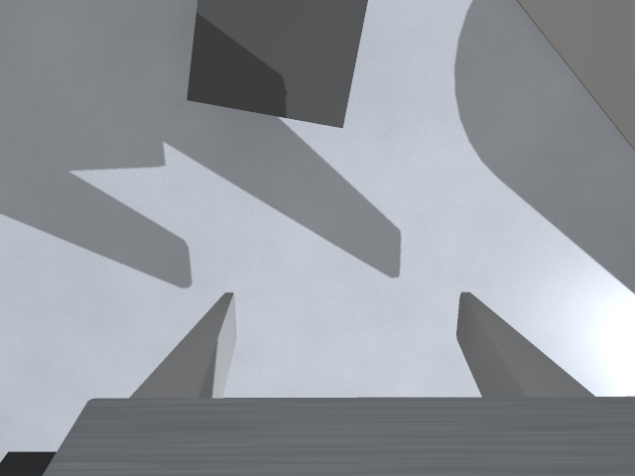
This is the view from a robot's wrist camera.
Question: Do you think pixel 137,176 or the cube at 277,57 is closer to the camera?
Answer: The cube at 277,57, I think.

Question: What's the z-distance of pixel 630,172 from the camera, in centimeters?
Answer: Close to 17.9 centimeters.

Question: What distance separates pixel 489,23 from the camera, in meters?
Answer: That's 0.162 meters.

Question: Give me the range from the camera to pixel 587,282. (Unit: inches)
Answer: I'd estimate 7.5 inches.

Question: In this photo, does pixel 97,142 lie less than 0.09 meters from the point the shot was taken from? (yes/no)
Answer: no

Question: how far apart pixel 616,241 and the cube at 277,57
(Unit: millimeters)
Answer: roughly 128 millimeters

